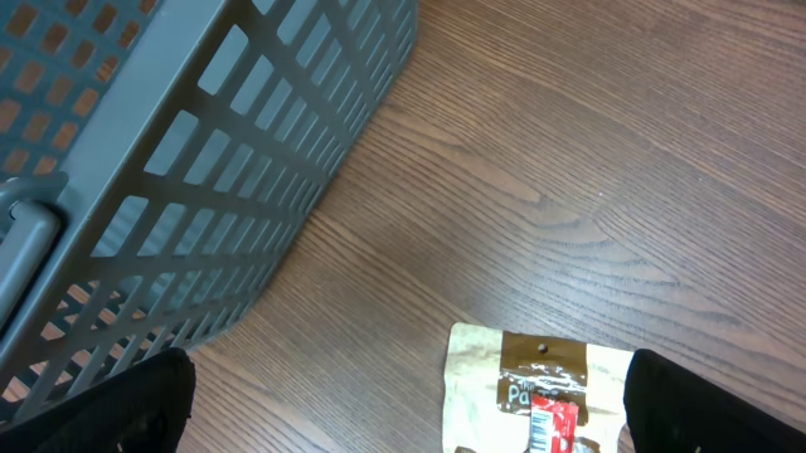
The forward distance from the fingertips along the gripper's axis to the grey plastic lattice basket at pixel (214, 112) is 0.092m.
The horizontal offset in the image from the tool tip to the grey plastic lattice basket is 0.074m to the left.
Looking through the wrist camera, the vertical separation between the gripper's forward line and the grey plastic lattice basket is 0.042m up.
